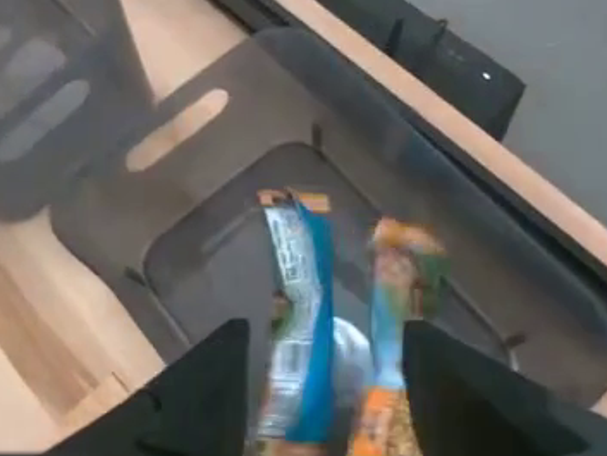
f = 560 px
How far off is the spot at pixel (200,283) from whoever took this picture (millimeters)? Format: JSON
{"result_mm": 293}

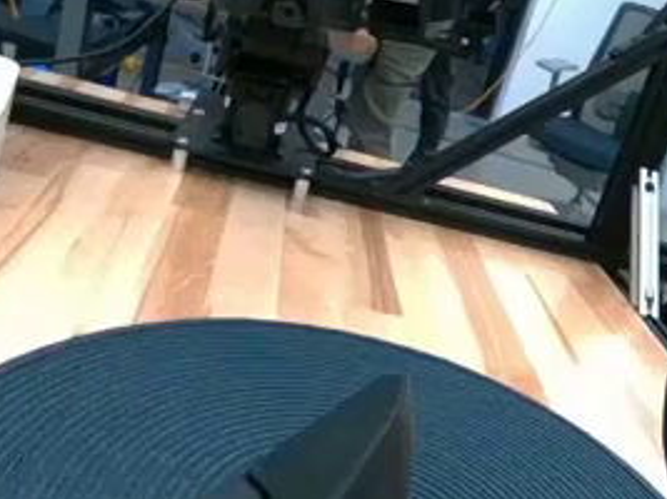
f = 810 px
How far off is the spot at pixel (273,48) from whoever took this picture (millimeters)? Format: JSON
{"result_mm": 698}

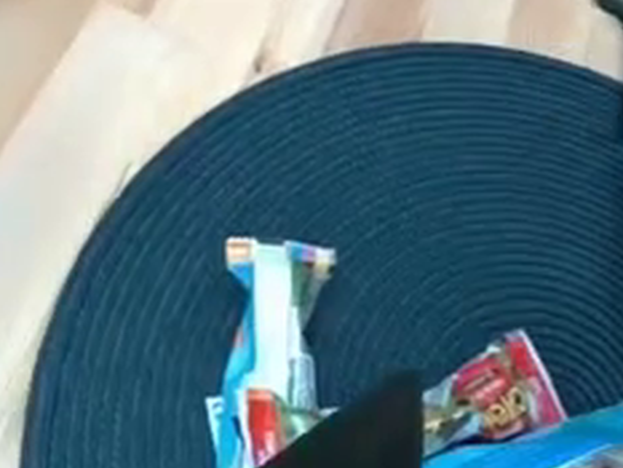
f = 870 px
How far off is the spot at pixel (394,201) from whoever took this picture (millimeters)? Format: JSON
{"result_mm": 372}

